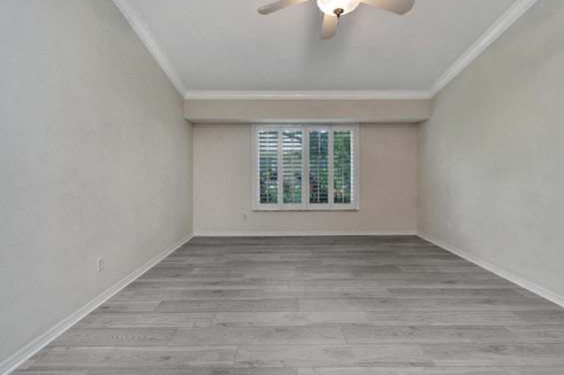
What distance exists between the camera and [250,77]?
12.2 feet

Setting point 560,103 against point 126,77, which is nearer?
point 560,103

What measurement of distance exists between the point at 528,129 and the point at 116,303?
406 centimetres

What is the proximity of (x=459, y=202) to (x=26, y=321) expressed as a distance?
4.48 metres

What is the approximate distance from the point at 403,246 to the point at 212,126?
395cm

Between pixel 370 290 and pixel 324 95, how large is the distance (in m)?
3.15

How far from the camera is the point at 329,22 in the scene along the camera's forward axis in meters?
2.10

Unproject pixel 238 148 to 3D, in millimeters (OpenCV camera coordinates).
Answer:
(-832, -751, 4809)

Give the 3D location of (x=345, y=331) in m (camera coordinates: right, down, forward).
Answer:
(0.44, 0.98, 1.69)

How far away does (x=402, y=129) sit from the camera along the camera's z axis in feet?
15.5

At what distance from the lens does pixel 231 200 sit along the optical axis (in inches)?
190

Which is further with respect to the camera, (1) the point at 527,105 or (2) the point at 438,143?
(2) the point at 438,143

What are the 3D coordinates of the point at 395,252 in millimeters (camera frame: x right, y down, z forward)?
(1639, 940, 3547)

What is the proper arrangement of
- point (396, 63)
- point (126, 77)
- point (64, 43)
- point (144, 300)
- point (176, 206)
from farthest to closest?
point (176, 206) > point (396, 63) > point (126, 77) > point (144, 300) > point (64, 43)

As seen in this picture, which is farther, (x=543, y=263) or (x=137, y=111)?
(x=137, y=111)

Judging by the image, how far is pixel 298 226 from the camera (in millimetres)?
4831

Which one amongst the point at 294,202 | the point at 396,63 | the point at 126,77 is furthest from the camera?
the point at 294,202

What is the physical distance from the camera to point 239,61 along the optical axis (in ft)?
10.9

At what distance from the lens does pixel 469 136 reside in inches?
126

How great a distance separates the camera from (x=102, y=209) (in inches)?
87.0

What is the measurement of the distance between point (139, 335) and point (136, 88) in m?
2.42

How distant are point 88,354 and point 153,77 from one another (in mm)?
2898

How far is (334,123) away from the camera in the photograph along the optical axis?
15.3 feet
